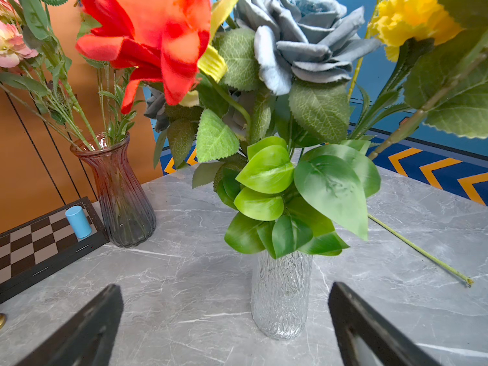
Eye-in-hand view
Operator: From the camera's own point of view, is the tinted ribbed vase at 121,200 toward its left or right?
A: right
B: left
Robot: B
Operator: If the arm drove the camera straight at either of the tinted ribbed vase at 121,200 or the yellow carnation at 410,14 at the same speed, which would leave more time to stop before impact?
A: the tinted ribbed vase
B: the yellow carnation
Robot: A
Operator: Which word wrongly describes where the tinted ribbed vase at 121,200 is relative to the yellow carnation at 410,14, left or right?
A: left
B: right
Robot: B
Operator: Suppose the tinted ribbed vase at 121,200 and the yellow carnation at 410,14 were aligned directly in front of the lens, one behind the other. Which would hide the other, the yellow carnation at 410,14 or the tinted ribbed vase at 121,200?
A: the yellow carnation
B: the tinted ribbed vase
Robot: A
